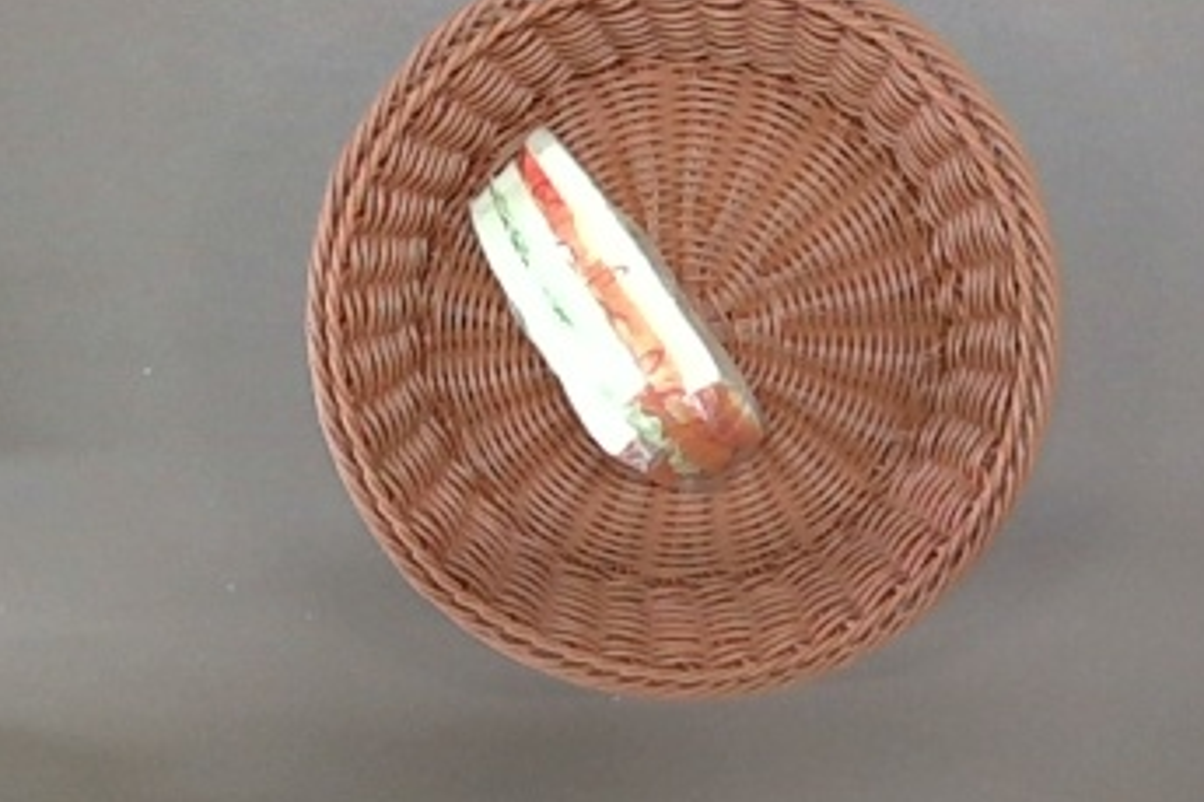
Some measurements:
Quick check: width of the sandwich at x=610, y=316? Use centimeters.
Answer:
Approximately 5.3 centimeters
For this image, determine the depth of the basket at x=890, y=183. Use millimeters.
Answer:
Approximately 560 millimeters
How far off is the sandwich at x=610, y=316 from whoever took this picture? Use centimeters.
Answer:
Approximately 48.1 centimeters
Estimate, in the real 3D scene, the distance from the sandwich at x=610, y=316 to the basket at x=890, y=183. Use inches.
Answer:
Approximately 5.9 inches
